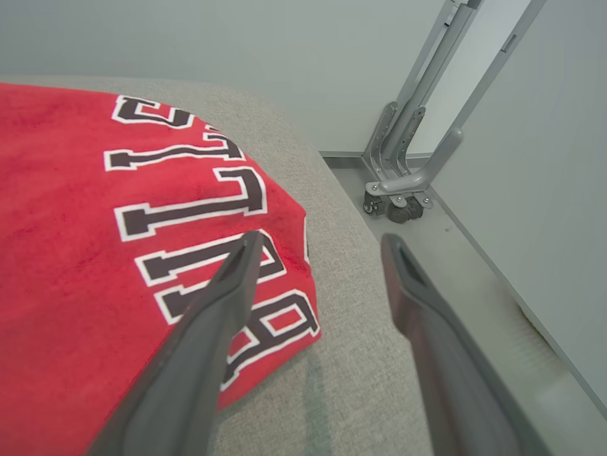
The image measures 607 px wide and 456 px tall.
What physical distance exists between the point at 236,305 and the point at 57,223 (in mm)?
75

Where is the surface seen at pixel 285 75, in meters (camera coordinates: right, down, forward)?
(-0.037, -0.321, 0.646)

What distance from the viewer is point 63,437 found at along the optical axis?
0.10m

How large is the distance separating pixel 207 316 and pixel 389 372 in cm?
14.7

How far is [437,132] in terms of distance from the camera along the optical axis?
85.1 centimetres

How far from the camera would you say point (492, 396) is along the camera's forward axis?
57mm

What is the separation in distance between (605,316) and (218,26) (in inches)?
32.85

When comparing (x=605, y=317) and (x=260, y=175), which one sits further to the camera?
(x=605, y=317)

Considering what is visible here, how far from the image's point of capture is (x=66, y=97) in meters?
0.14

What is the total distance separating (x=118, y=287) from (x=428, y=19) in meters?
0.80

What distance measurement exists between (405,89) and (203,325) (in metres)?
0.84

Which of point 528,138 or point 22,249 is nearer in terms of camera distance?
point 22,249

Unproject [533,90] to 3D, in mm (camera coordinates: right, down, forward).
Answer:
(454, -271, 567)

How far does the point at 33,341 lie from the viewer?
100 mm

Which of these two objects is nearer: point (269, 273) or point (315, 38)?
point (269, 273)

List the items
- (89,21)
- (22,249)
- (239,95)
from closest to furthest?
(22,249), (239,95), (89,21)

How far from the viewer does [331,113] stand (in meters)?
0.76

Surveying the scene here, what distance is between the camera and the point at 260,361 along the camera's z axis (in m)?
0.14

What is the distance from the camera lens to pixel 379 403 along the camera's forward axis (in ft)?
0.56

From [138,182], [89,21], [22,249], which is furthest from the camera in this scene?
[89,21]

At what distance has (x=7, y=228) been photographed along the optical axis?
105 mm

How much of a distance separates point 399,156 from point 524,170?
0.35 metres

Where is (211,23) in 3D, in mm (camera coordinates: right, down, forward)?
(-158, -352, 532)
